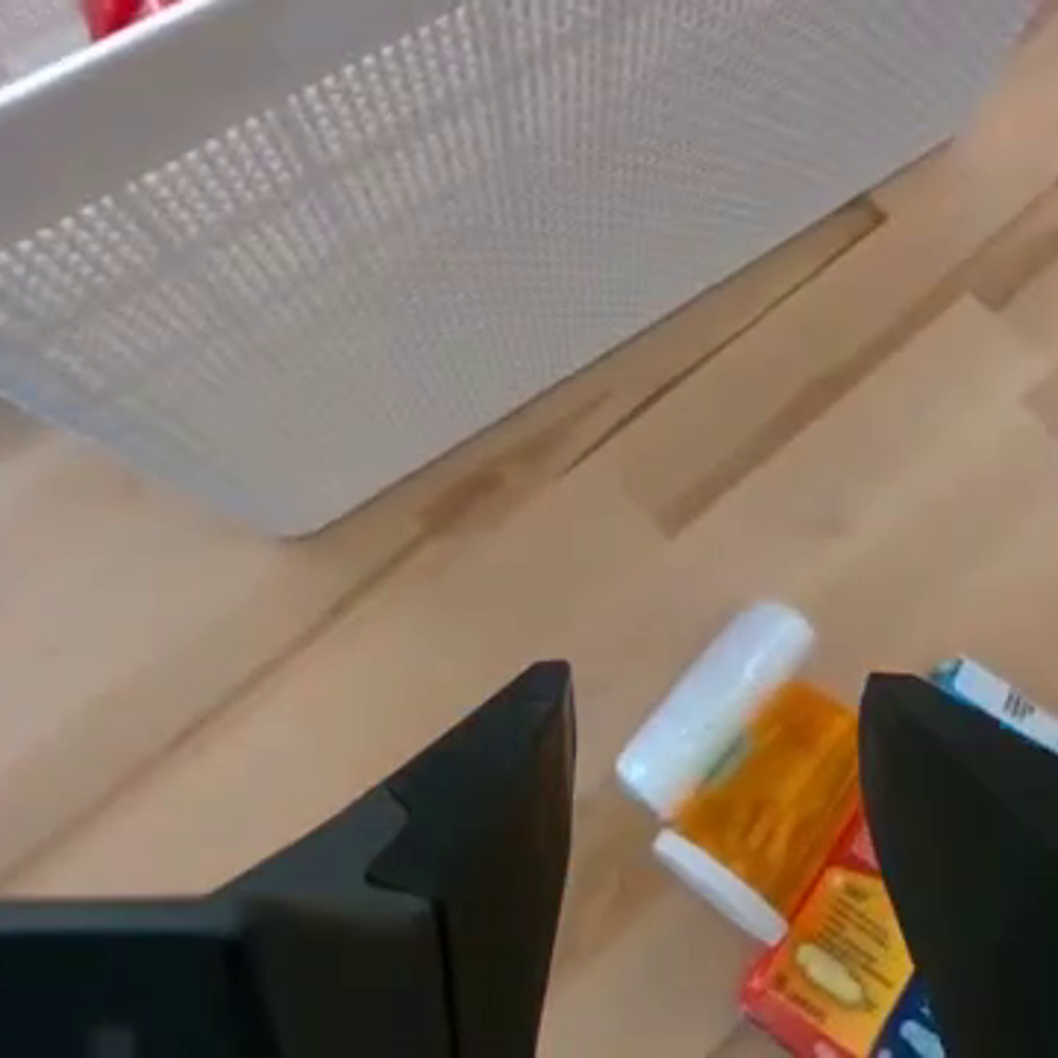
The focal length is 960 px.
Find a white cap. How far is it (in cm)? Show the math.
Position in the image: (686, 856)
Endpoints: (660, 838), (781, 937)
Apparent size = sqrt((781 - 660)^2 + (937 - 838)^2) = 156 px
Physical size: about 4.8 cm
Depth = focal length * physical size / apparent size = 960 * 4.8 / 156 = 29.5 cm
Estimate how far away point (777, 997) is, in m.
0.291
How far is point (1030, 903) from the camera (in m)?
0.070
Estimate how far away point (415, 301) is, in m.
0.240
